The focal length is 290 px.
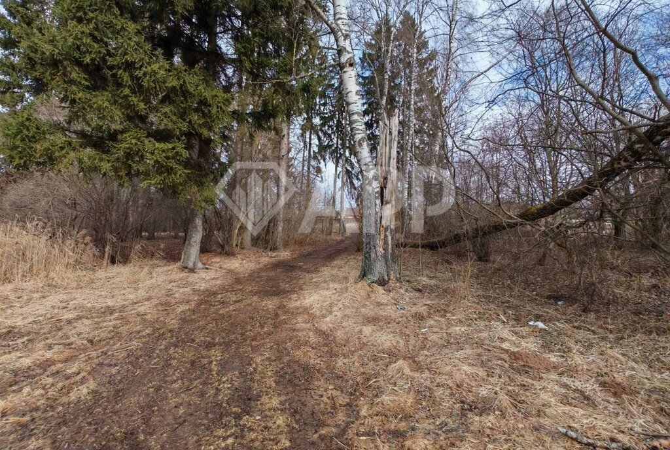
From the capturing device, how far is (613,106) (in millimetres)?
3262

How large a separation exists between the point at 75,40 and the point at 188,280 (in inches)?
174

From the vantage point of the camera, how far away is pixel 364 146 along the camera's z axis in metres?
5.09

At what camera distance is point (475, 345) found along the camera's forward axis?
290cm

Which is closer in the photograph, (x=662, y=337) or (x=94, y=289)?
(x=662, y=337)

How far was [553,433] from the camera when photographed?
168 cm

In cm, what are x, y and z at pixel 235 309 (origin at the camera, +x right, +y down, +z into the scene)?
(-144, 121, 420)

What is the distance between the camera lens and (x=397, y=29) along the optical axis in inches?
385

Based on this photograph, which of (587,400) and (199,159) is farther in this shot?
(199,159)

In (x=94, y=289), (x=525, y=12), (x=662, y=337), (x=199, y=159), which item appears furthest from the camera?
(x=199, y=159)

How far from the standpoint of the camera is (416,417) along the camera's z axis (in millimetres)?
1896

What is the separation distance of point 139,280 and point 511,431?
20.1 feet

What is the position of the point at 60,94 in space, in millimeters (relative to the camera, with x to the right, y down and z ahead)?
(-4744, -2256, 5020)

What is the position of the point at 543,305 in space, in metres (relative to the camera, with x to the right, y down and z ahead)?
(2.96, 1.14, 4.12)

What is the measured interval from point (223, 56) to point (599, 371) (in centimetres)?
832

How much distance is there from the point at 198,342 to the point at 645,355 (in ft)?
14.0

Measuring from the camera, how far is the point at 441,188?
7566 mm

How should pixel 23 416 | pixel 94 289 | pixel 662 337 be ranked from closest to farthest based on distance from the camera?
pixel 23 416
pixel 662 337
pixel 94 289

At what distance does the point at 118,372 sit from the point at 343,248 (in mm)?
9771

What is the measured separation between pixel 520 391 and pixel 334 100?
574 inches

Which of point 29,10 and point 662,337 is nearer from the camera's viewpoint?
point 662,337

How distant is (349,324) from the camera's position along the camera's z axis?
3.56 meters

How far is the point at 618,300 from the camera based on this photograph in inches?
149
